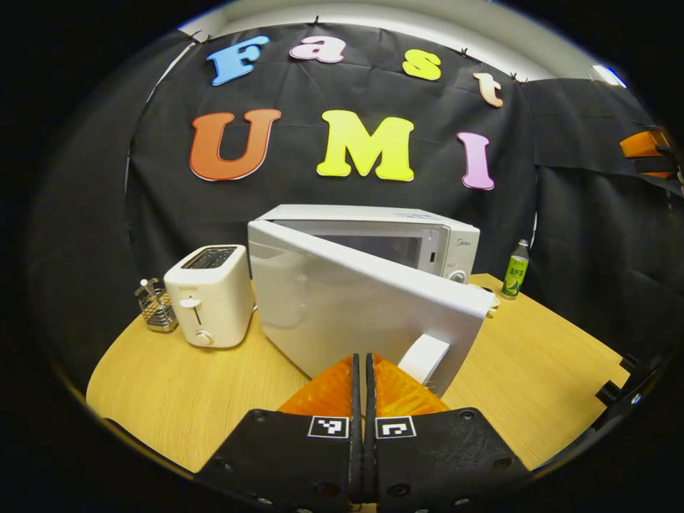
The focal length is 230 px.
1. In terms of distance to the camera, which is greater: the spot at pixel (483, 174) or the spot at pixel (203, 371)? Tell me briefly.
The spot at pixel (483, 174) is more distant.
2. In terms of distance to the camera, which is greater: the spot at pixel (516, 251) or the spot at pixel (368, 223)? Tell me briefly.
The spot at pixel (516, 251) is more distant.
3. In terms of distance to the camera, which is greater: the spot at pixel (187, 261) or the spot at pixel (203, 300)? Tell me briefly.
The spot at pixel (187, 261) is more distant.
